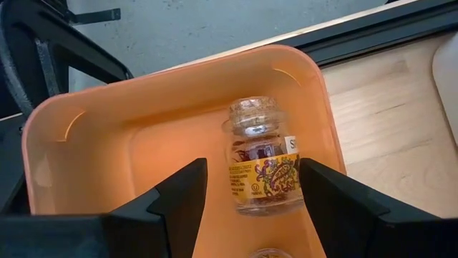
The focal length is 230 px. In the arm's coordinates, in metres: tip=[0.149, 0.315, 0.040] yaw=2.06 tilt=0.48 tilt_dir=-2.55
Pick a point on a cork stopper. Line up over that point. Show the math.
Cork stopper: pixel (255, 109)
Going straight down, the gripper lands at: (252, 171)
Gap right in the picture ≈ 0.002 m
Gap up in the picture ≈ 0.032 m
Picture right, in the arm's axes = (cos(yaw), sin(yaw)) = (cos(2.06), sin(2.06)) = (-0.470, 0.883)
Picture up, in the arm's axes = (-sin(yaw), cos(yaw)) = (-0.883, -0.470)
Move = gap right · picture right + gap up · picture up = 0.002 · (-0.470, 0.883) + 0.032 · (-0.883, -0.470) = (-0.029, -0.013) m
Goal = tip + move = (0.149, 0.315) + (-0.029, -0.013) = (0.120, 0.302) m
Length of the move = √((-0.029)² + (-0.013)²) = 0.032 m
Lined up already (within 0.02 m)? 0.032 ≥ 0.02, so no
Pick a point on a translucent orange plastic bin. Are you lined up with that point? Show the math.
Translucent orange plastic bin: pixel (86, 144)
Going straight down, the gripper lands at: (252, 171)
Gap right in the picture ≈ -0.095 m
Gap up in the picture ≈ 0.015 m
Picture right, in the arm's axes = (cos(yaw), sin(yaw)) = (cos(2.06), sin(2.06)) = (-0.470, 0.883)
Picture up, in the arm's axes = (-sin(yaw), cos(yaw)) = (-0.883, -0.470)
Move = gap right · picture right + gap up · picture up = -0.095 · (-0.470, 0.883) + 0.015 · (-0.883, -0.470) = (0.031, -0.091) m
Goal = tip + move = (0.149, 0.315) + (0.031, -0.091) = (0.180, 0.224) m
Length of the move = √(0.031² + (-0.091)²) = 0.096 m
Lined up (within 0.02 m)? 0.096 ≥ 0.02, so no
